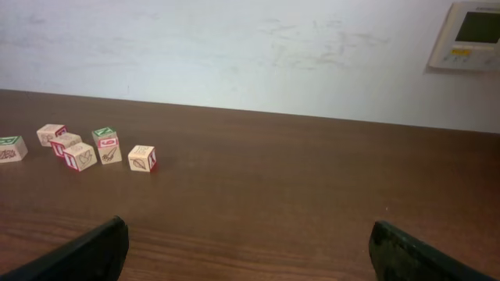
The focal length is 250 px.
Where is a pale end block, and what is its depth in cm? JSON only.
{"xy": [51, 131], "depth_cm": 42.8}
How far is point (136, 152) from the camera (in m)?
0.39
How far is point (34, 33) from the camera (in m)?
0.58
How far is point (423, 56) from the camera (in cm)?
54.8
